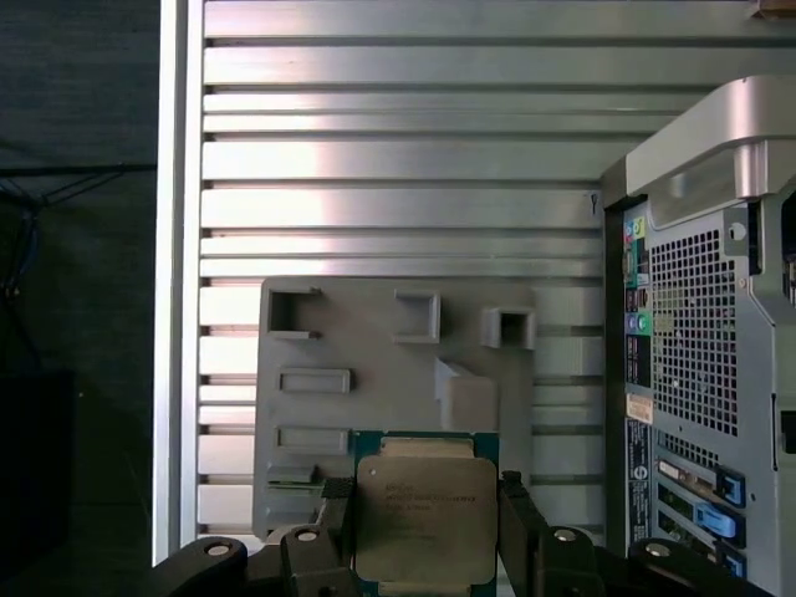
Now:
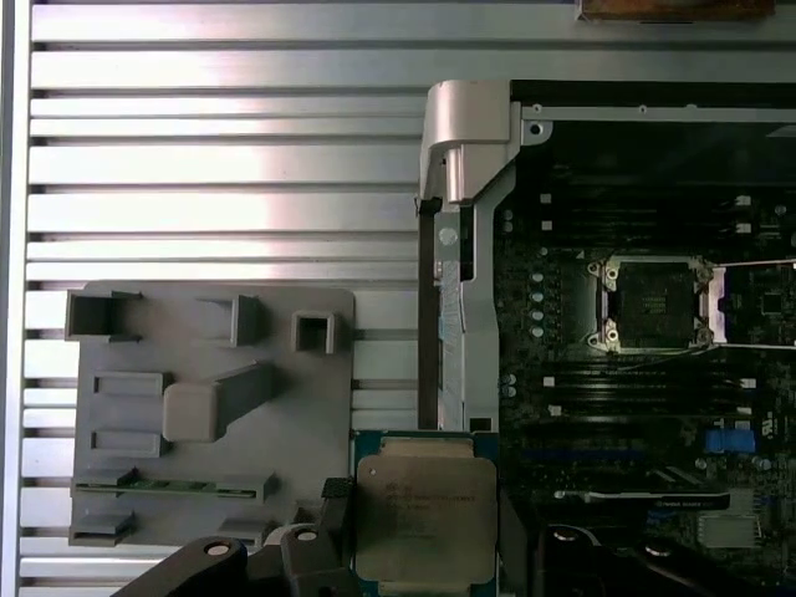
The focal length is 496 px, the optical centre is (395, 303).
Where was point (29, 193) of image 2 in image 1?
[202, 188]
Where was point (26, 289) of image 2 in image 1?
[200, 285]
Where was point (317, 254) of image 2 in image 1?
[495, 250]
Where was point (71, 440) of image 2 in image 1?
[250, 438]
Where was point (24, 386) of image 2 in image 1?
[199, 382]
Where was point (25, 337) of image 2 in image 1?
[200, 334]
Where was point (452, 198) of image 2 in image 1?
[744, 193]
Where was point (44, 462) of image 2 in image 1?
[219, 459]
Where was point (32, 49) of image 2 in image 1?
[205, 45]
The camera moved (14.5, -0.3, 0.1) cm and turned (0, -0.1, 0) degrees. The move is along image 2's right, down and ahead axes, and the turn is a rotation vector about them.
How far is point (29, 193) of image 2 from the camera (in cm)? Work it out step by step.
Same point in image 1: (202, 188)
Lens distortion: small
Corrected for the turn = (202, 188) rotated by (0, 0.1, 0) degrees = (203, 188)
Parallax in x = 203 - 29 = 174 px
Pixels from centre = 203 - 395 = -192 px
Depth = (focal length · move right - pixels from centre · move ahead) / parallax = (496 · 14.5 - (-192) · 0.1) / 174 = (7192 - (-19.2)) / 174 = 7211.2 / 174 = 41.4 cm
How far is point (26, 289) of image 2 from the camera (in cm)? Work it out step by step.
Same point in image 1: (200, 285)
Lens distortion: small
Corrected for the turn = (200, 285) rotated by (0, 0.1, 0) degrees = (201, 285)
Parallax in x = 201 - 26 = 175 px
Pixels from centre = 201 - 395 = -194 px
Depth = (focal length · move right - pixels from centre · move ahead) / parallax = (496 · 14.5 - (-194) · 0.1) / 175 = (7192 - (-19.4)) / 175 = 7211.4 / 175 = 41.2 cm
